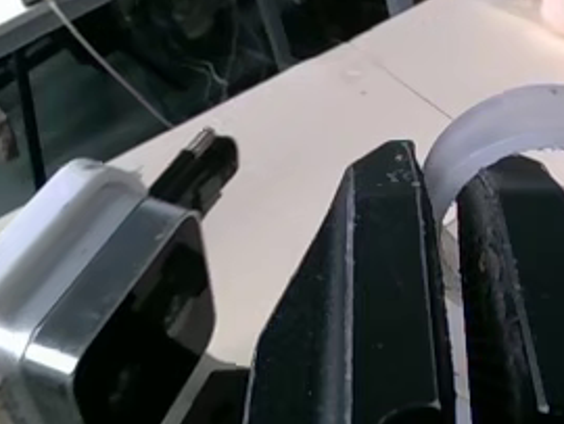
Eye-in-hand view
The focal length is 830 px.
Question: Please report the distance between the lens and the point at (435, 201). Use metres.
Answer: Roughly 0.087m.

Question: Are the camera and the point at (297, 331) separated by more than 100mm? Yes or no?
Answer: No.

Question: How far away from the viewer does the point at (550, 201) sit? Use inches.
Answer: Roughly 3.1in.

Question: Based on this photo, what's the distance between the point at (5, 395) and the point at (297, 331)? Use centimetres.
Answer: Roughly 8.9cm.

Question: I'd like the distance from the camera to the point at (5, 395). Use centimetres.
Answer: Roughly 14.3cm.

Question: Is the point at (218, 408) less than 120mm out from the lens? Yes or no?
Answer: No.

